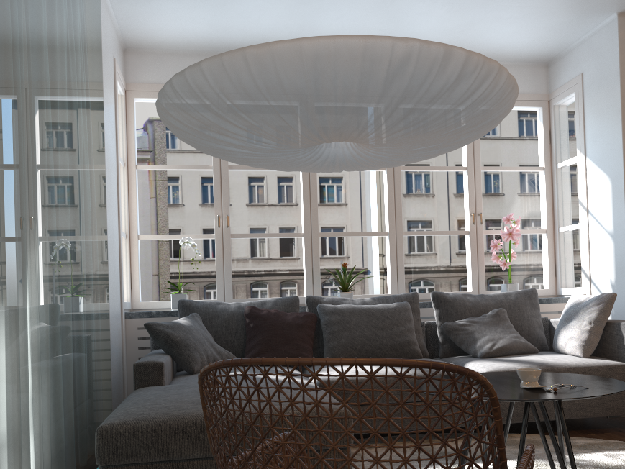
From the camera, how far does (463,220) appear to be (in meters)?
53.9

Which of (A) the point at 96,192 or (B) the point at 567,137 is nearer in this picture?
(A) the point at 96,192

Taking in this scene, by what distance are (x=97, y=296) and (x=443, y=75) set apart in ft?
7.39

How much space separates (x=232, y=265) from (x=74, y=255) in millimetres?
58211

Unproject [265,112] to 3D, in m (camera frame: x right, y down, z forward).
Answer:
(-0.16, -0.42, 2.25)

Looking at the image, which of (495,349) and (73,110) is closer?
(73,110)

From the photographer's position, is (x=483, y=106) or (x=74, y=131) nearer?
(x=483, y=106)

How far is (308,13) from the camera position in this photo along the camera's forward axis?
14.7 ft

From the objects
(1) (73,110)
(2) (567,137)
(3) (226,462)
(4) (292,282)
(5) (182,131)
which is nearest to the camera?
(3) (226,462)

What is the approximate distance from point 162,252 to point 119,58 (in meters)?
57.4

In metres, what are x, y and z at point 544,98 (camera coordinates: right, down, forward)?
(1.96, -1.15, 5.45)

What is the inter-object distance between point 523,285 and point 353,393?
53.4 m

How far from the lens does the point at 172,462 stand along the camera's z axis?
233cm

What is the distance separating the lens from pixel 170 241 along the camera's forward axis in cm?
6174

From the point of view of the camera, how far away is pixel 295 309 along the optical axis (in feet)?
14.2

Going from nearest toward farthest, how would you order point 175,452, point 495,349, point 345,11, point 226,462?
point 226,462 < point 175,452 < point 495,349 < point 345,11

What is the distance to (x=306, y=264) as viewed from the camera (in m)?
5.00

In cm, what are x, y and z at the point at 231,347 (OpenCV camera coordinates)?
(-53, 74, 410)

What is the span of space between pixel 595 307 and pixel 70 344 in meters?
3.07

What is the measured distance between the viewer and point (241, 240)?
6087 centimetres

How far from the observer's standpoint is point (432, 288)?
53929 millimetres

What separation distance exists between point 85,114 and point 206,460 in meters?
1.95

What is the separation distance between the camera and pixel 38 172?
2430 mm
